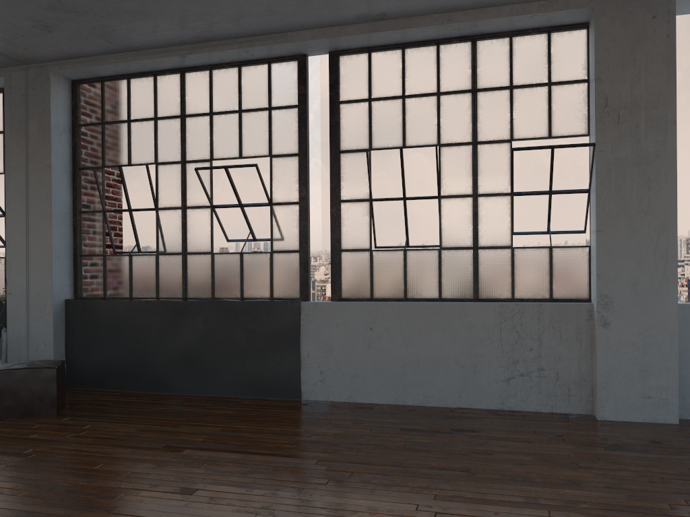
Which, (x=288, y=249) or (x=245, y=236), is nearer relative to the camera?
(x=288, y=249)

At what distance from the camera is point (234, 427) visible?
176 inches

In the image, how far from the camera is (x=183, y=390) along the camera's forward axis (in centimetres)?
571

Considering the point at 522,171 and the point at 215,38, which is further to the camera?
the point at 215,38

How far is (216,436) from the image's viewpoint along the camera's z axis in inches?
166

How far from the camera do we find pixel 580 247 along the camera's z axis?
4898mm

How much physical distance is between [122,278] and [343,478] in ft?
12.2

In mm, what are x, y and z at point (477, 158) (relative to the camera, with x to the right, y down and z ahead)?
(1133, -999, 5113)

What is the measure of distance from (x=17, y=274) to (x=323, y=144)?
28793 mm

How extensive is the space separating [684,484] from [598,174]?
234 cm

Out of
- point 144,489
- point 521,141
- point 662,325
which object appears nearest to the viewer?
point 144,489

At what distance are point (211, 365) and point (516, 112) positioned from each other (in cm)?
355

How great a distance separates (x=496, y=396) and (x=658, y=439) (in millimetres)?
1264

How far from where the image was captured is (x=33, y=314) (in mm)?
5974

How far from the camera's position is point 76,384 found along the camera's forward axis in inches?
237

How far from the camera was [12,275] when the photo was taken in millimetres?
6041

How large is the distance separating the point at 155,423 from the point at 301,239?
203cm

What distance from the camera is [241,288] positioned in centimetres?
571

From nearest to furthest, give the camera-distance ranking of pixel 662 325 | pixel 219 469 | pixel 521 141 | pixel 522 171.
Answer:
pixel 219 469 → pixel 662 325 → pixel 522 171 → pixel 521 141

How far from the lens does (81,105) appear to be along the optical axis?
619cm

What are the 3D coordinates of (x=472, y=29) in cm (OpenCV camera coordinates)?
(106, -205, 497)

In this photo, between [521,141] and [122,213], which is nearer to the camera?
[122,213]

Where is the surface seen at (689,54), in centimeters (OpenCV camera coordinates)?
(1121, -720, 1943)
